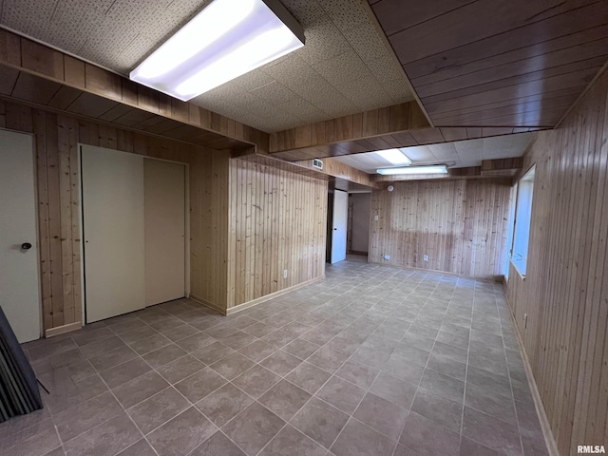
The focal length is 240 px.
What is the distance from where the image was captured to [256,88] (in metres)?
1.96

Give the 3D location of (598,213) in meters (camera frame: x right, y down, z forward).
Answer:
(1.42, -0.07, 1.18)

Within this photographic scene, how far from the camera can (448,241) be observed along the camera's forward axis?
19.3 feet

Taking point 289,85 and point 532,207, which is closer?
point 289,85

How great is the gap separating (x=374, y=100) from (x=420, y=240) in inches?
197

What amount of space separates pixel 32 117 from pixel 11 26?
1.55 meters

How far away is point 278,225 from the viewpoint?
13.5ft

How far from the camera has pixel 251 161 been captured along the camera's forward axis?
3488 mm

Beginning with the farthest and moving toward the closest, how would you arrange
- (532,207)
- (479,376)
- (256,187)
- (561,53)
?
1. (256,187)
2. (532,207)
3. (479,376)
4. (561,53)

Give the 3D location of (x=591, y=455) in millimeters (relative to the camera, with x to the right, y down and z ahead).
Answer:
(1243, 984, 1060)

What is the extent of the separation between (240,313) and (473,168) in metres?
5.02

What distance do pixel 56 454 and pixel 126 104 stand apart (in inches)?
90.1

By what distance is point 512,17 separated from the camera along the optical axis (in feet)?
2.74

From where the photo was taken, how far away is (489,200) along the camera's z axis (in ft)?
17.6

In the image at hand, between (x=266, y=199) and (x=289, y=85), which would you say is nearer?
(x=289, y=85)

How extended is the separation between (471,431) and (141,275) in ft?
12.7

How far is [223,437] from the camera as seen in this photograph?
1513 mm

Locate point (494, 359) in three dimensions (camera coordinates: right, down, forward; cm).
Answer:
(188, 130, 242)

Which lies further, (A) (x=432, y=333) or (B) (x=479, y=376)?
(A) (x=432, y=333)

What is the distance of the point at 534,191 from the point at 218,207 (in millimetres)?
3736

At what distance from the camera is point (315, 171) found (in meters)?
4.24

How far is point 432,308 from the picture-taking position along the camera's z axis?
3.72m

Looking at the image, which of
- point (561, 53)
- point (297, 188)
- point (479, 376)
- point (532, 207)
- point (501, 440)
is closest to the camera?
point (561, 53)
